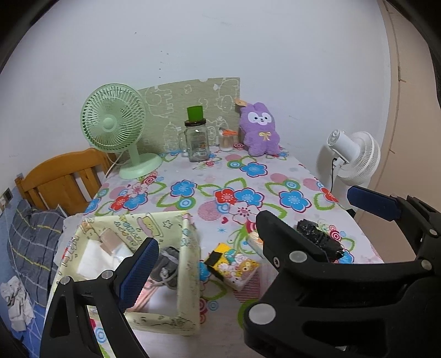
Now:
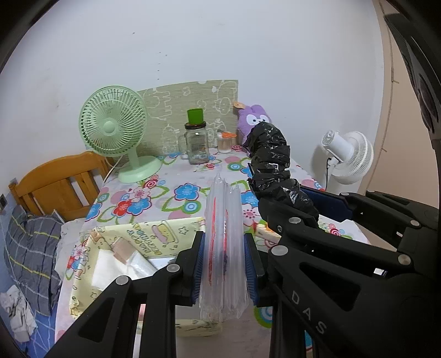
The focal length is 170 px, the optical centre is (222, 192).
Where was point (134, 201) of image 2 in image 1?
[131, 197]
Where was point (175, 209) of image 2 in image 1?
[170, 205]
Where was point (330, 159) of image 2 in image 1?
[335, 159]
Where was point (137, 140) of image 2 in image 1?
[137, 136]
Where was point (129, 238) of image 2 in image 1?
[116, 230]
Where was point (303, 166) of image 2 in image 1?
[306, 165]
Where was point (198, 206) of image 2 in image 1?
[193, 203]
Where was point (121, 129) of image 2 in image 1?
[120, 125]
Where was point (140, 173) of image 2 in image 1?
[140, 170]
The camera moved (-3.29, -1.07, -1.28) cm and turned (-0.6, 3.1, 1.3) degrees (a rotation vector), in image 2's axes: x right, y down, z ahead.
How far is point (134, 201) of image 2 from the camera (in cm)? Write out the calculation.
Same point in image 1: (131, 197)
Lens distortion: too large to triangulate
Estimated depth ≈ 43.2 cm
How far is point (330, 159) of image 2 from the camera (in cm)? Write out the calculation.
Same point in image 1: (335, 159)
Lens distortion: too large to triangulate
Estimated depth ≈ 69.3 cm
